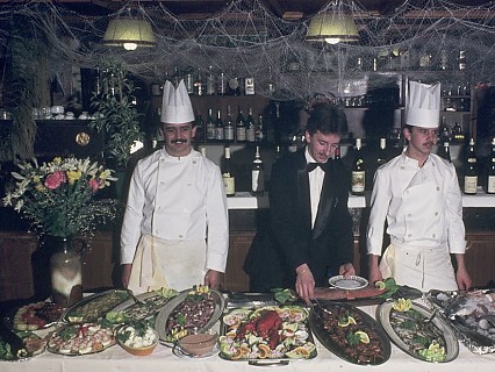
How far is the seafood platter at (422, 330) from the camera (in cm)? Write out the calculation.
Edge pixels: (379, 304), (456, 358)
Actual span ≈ 36.7 cm
Apparent span = √((456 − 379)² + (358 − 304)²) = 94 px
Focal length ≈ 620 px
Distance = focal length × actual span ÷ apparent span = 620 × 36.7 ÷ 94 = 242.1 cm
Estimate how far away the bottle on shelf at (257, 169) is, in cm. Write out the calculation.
Edge pixels: (257, 145), (257, 193)
Actual span ≈ 34.1 cm
Apparent span = 193 − 145 = 48 px
Distance = focal length × actual span ÷ apparent span = 620 × 34.1 ÷ 48 = 440.5 cm
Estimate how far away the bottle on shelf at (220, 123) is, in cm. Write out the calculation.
Edge pixels: (219, 110), (219, 140)
Actual span ≈ 32.8 cm
Apparent span = 140 − 110 = 30 px
Distance = focal length × actual span ÷ apparent span = 620 × 32.8 ÷ 30 = 677.9 cm
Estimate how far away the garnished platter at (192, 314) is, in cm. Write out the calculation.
Edge pixels: (154, 325), (225, 300)
Actual span ≈ 31.2 cm
Apparent span = √((225 − 154)² + (325 − 300)²) = 75 px
Distance = focal length × actual span ÷ apparent span = 620 × 31.2 ÷ 75 = 257.9 cm
